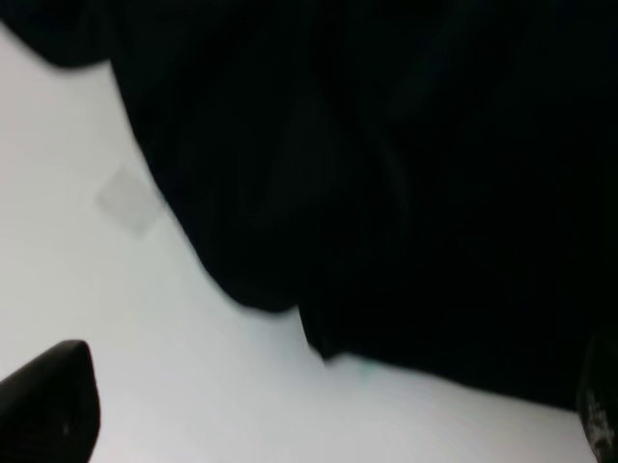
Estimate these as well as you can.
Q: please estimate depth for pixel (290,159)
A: around 0.252 m
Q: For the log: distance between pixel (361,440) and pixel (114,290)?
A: around 0.128 m
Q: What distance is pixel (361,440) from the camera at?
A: around 0.258 m
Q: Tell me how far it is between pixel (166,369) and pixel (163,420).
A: around 0.021 m
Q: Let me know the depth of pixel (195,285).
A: around 0.267 m
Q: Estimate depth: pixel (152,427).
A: around 0.256 m
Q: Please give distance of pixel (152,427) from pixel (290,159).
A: around 0.130 m
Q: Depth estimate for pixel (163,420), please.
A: around 0.256 m
